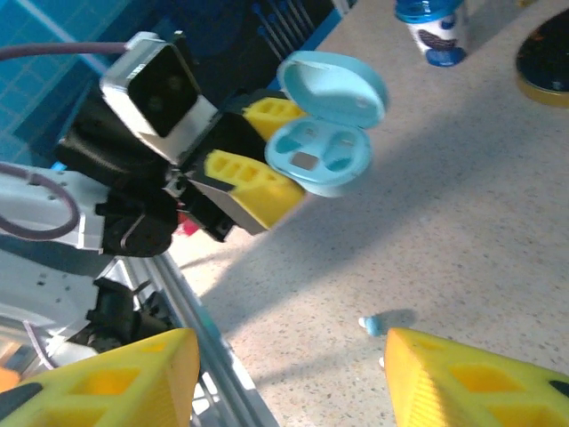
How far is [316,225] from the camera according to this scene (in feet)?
1.628

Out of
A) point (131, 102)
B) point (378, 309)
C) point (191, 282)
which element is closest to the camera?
point (131, 102)

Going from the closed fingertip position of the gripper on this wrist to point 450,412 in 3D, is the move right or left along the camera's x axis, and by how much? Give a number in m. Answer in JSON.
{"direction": "right", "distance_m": 0.026}

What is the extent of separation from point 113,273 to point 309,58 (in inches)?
28.49

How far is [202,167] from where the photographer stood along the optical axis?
0.210 metres

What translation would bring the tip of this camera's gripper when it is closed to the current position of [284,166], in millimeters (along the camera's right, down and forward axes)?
(-2, -60, 86)

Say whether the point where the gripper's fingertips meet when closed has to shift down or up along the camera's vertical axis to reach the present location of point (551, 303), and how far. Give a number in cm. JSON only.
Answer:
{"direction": "down", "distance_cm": 4.1}

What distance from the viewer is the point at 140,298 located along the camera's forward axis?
642 mm

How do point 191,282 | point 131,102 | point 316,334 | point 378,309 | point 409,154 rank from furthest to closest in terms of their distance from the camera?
point 191,282
point 409,154
point 316,334
point 378,309
point 131,102

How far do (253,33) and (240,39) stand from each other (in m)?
0.035

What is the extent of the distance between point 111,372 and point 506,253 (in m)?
0.369

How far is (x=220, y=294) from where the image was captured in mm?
531

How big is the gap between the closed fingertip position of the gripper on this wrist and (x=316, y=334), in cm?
33.4

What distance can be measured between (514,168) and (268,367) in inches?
14.26

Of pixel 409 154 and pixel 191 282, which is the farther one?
pixel 191 282

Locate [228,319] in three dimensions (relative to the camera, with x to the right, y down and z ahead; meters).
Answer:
(-0.083, 0.147, 0.498)

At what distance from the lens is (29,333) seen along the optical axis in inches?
15.62

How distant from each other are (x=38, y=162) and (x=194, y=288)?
371 millimetres

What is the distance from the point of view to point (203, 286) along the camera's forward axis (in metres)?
0.565

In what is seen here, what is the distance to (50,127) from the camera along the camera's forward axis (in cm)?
61.4

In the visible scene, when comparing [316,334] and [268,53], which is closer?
[316,334]

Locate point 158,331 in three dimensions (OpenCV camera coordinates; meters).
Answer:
(-0.187, 0.168, 0.509)

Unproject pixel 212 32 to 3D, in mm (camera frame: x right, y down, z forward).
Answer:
(-149, -373, 698)

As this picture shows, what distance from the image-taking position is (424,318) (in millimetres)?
351

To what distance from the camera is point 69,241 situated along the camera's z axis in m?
0.312

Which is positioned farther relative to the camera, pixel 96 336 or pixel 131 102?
pixel 96 336

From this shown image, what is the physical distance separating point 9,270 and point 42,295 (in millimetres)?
41
